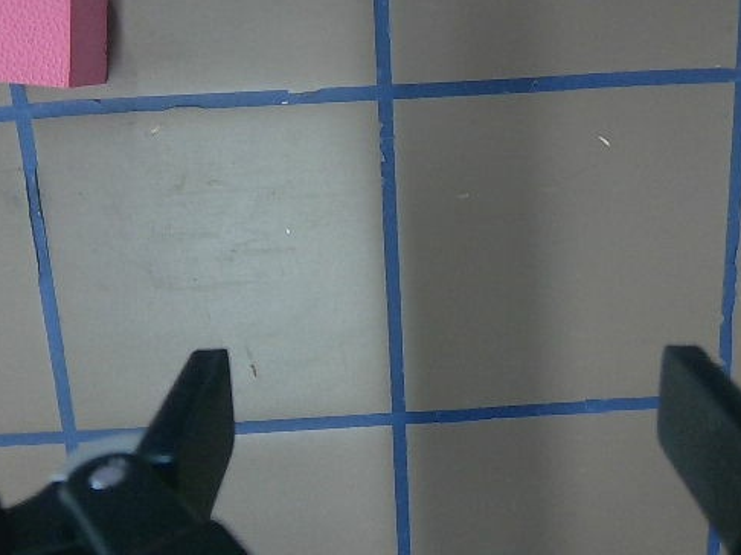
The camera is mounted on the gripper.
* **fingertips → the pinkish-red block at (35,32):** 345 millimeters
